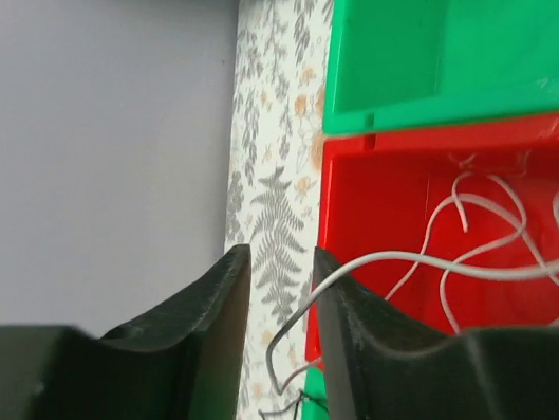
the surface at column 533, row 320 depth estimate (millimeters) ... 195
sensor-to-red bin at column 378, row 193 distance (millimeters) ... 224
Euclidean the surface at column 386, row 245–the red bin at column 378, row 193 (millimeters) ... 31
